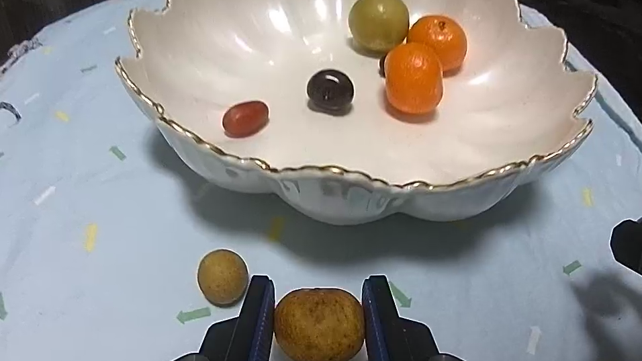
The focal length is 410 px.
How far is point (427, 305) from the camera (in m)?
0.177
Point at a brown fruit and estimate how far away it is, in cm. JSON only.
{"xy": [317, 328], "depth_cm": 10.9}
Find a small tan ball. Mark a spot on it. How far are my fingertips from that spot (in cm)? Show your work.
Where the fingertips would meet: at (314, 292), depth ≈ 13.1 cm
Small tan ball: at (222, 275), depth ≈ 16.5 cm
Forward = object depth - fingertip depth = 16.5 - 13.1 = 3.4 cm
Right of the fingertips ≈ -3.8 cm
Down from the fingertips ≈ 0.3 cm
Straight-line distance = √(forward² + right² + down²) = √(3.4² + (-3.8)² + 0.3²) = 5.1 cm
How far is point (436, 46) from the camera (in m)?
0.281
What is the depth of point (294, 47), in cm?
31.6
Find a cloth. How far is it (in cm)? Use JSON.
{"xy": [54, 237], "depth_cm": 18.6}
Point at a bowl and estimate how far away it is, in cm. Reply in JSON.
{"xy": [491, 173], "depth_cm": 13.7}
